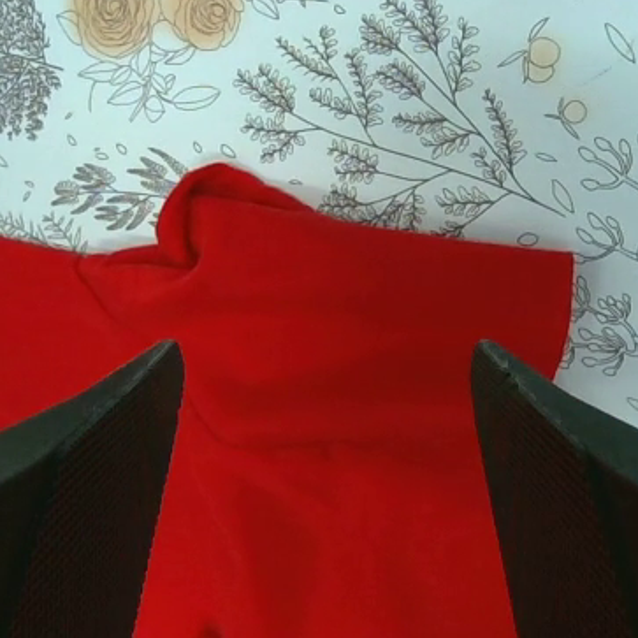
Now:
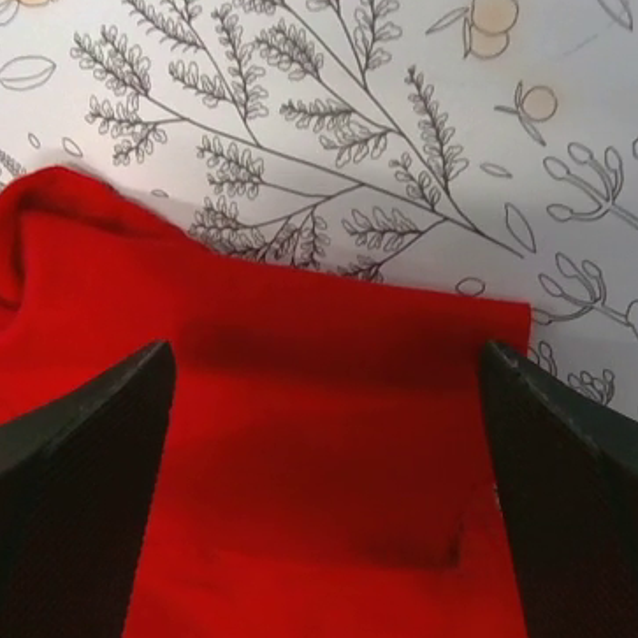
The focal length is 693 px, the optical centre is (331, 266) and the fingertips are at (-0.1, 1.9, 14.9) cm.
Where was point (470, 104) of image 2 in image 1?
[527, 113]
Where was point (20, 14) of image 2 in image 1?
[195, 56]
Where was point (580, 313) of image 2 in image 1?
[605, 254]
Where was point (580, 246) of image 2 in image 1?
[604, 207]
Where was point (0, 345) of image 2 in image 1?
[169, 298]
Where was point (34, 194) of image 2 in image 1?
[202, 184]
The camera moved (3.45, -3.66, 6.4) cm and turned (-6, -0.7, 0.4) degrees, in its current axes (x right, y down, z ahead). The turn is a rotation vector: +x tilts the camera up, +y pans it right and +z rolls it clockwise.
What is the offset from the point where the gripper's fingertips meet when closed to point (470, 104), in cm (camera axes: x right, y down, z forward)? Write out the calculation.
Same point in image 1: (527, 113)
Lens distortion: small
With the camera's turn undone = (527, 113) rotated by (6, 0.7, -0.4) degrees = (541, 33)
Disparity in x = 541 - 470 = 71 px
Pixels from centre = 541 - 331 = 210 px
Depth = (focal length · move right - pixels from centre · move ahead) / disparity = (693 · 3.45 - 210 · 6.4) / 71 = (2390.85 - 1344) / 71 = 1046.85 / 71 = 14.7 cm
Right of the camera = (x - centre x) · depth / focal length = (470 - 331) · 14.7 / 693 = 2.9 cm
Down from the camera = (y - centre y) · depth / focal length = (104 - 266) · 14.7 / 693 = -3.4 cm
Offset = (right, down, depth) - fingertips = (2.9, -3.4, 14.7) - (-0.1, 1.9, 14.9) = (3.0, -5.3, -0.2) cm
Between the fingers? no
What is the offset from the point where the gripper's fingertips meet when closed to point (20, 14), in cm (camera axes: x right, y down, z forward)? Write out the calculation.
Same point in image 1: (195, 56)
Lens distortion: small
With the camera's turn undone = (195, 56) rotated by (6, 0.7, -0.4) degrees = (197, -25)
Disparity in x = 197 - 20 = 177 px
Pixels from centre = 197 - 331 = -134 px
Depth = (focal length · move right - pixels from centre · move ahead) / disparity = (693 · 3.45 - (-134) · 6.4) / 177 = (2390.85 - (-857.6)) / 177 = 3248.45 / 177 = 18.4 cm
Right of the camera = (x - centre x) · depth / focal length = (20 - 331) · 18.4 / 693 = -8.3 cm
Down from the camera = (y - centre y) · depth / focal length = (14 - 266) · 18.4 / 693 = -6.7 cm
Offset = (right, down, depth) - fingertips = (-8.3, -6.7, 18.4) - (-0.1, 1.9, 14.9) = (-8.2, -8.6, 3.5) cm
Between the fingers? no
